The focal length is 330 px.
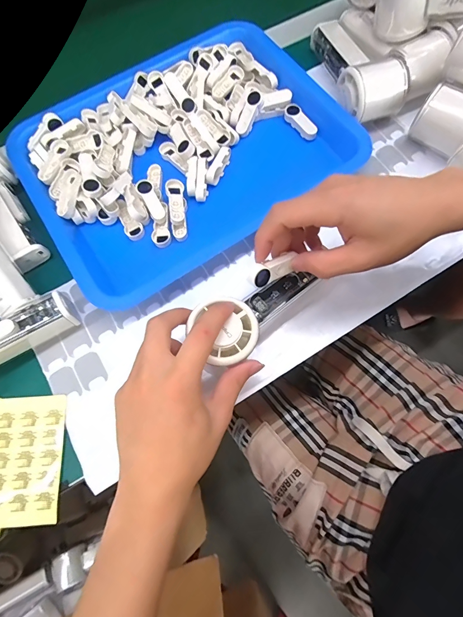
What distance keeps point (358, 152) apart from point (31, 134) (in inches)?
14.10

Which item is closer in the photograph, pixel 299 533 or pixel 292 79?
pixel 292 79

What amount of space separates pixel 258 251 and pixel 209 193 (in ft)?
0.49

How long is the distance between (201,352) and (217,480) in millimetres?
867

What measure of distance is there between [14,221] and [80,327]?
127mm

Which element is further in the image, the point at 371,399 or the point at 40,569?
the point at 40,569

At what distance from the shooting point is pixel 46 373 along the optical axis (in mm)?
320

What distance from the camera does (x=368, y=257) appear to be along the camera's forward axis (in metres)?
0.23

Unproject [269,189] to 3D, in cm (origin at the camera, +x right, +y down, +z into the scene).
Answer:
(4.4, -13.7, 38.4)

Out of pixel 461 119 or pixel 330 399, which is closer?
pixel 461 119

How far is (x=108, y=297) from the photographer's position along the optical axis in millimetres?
310

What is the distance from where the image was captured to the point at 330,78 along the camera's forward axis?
0.41 meters

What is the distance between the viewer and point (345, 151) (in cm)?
36.3

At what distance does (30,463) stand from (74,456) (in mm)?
38

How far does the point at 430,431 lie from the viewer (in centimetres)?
40.4

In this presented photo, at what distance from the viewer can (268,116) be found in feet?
1.29

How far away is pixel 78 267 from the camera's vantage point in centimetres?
31.9

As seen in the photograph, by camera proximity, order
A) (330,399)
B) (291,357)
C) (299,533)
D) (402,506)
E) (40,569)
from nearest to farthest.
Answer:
1. (291,357)
2. (402,506)
3. (299,533)
4. (330,399)
5. (40,569)

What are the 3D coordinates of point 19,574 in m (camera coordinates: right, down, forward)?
(-0.377, 0.474, 0.599)

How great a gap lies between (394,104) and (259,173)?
6.63 inches

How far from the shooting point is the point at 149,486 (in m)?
0.22

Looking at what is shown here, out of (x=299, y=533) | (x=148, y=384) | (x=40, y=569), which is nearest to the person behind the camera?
(x=148, y=384)

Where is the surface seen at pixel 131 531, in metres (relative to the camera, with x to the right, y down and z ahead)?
(-0.062, 0.139, 0.207)
